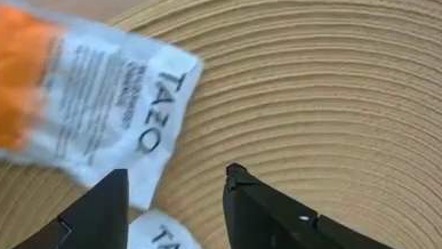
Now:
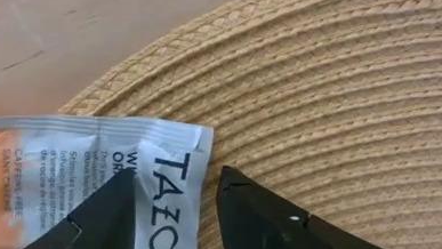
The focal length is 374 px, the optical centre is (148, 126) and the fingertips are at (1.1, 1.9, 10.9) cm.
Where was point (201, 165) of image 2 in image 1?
[191, 85]
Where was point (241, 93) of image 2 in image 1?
[216, 40]
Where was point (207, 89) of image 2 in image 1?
[197, 33]
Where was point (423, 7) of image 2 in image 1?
[321, 0]
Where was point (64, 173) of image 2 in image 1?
[90, 67]
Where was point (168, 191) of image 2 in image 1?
[163, 100]
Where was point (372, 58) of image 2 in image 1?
[290, 31]
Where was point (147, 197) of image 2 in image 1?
[147, 101]
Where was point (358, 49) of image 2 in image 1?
[281, 23]
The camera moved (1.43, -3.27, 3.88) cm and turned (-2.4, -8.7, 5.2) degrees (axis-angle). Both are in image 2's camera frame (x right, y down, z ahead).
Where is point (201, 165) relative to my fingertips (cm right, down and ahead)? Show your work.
Same point in image 1: (191, 85)
Lens distortion: small
Without the rotation = (191, 85) rotated by (2.4, 8.7, -5.2) degrees = (246, 61)
Parallax in y = 61 − 165 = -104 px
Pixels from centre = 61 − 126 = -65 px
Depth = (focal length × move down − pixels from centre × move ahead) ÷ parallax = (374 × (-3.27) − (-65) × 3.88) ÷ (-104) = (-1222.98 − (-252.2)) ÷ (-104) = -970.78 ÷ (-104) = 9.3 cm
Right of the camera = (x − centre x) × depth ÷ focal length = (201 − 148) × 9.3 ÷ 374 = 1.3 cm
Down from the camera = (y − centre y) × depth ÷ focal length = (165 − 126) × 9.3 ÷ 374 = 1.0 cm
From the fingertips = (right, down, depth) − fingertips = (1.3, 1.0, 9.3) − (1.1, 1.9, 10.9) = (0.2, -0.9, -1.6) cm
Would closing now pinch that exact spot? maybe
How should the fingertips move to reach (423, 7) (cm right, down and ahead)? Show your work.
Same point in image 1: (321, 0)
Lens distortion: small
Without the rotation = (321, 0) rotated by (2.4, 8.7, -5.2) degrees = (385, -49)
Parallax in y = -49 − 7 = -56 px
Pixels from centre = -49 − 126 = -175 px
Depth = (focal length × move down − pixels from centre × move ahead) ÷ parallax = (374 × (-3.27) − (-175) × 3.88) ÷ (-56) = (-1222.98 − (-679)) ÷ (-56) = -543.98 ÷ (-56) = 9.7 cm
Right of the camera = (x − centre x) × depth ÷ focal length = (423 − 148) × 9.7 ÷ 374 = 7.1 cm
Down from the camera = (y − centre y) × depth ÷ focal length = (7 − 126) × 9.7 ÷ 374 = -3.1 cm
From the fingertips = (right, down, depth) − fingertips = (7.1, -3.1, 9.7) − (1.1, 1.9, 10.9) = (6.0, -5.0, -1.2) cm
Would closing now pinch that exact spot? no
